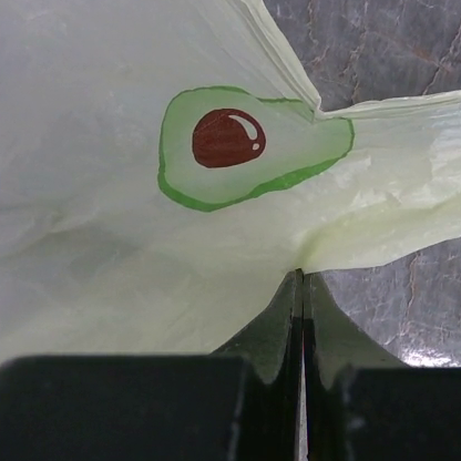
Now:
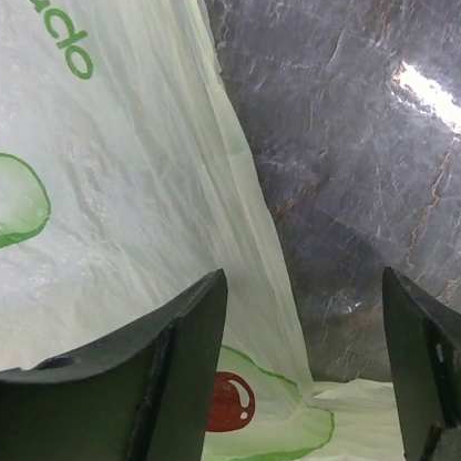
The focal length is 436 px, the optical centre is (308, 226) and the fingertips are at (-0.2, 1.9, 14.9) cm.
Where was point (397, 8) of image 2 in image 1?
out of view
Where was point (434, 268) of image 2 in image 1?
[335, 41]
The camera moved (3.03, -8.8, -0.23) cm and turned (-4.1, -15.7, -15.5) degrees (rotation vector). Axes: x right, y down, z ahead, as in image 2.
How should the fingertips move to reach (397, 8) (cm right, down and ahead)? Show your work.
Match in image 1: out of view, so can't triangulate
Estimated depth: about 13.1 cm
Right of the camera = (x - centre x) * depth / focal length = (397 - 308) * 13.1 / 436 = 2.7 cm
Down from the camera = (y - centre y) * depth / focal length = (8 - 226) * 13.1 / 436 = -6.5 cm
Offset = (right, down, depth) - fingertips = (2.7, -6.5, 13.1) - (-0.2, 1.9, 14.9) = (2.9, -8.4, -1.8) cm
Is that point where the fingertips would close? no
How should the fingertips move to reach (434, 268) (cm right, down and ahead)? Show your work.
Match in image 1: (335, 41)
Lens distortion: small
Without the rotation = (335, 41) rotated by (4.1, 15.7, 15.5) degrees = (522, 20)
Parallax in y = 20 - 268 = -248 px
Pixels from centre = 20 - 226 = -206 px
Depth = (focal length * move down - pixels from centre * move ahead) / parallax = (436 * (-8.8) - (-206) * (-0.23)) / (-248) = (-3836.8 - 47.38) / (-248) = -3884.18 / (-248) = 15.7 cm
Right of the camera = (x - centre x) * depth / focal length = (434 - 308) * 15.7 / 436 = 4.5 cm
Down from the camera = (y - centre y) * depth / focal length = (268 - 226) * 15.7 / 436 = 1.5 cm
Offset = (right, down, depth) - fingertips = (4.5, 1.5, 15.7) - (-0.2, 1.9, 14.9) = (4.7, -0.4, 0.8) cm
Is that point where the fingertips would close? maybe
